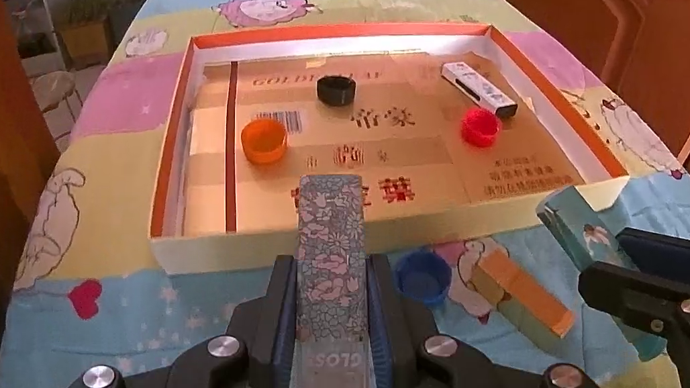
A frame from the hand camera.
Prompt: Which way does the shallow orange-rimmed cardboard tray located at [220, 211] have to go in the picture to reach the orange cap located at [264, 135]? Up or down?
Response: up

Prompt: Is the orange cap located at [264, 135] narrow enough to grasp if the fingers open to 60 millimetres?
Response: yes

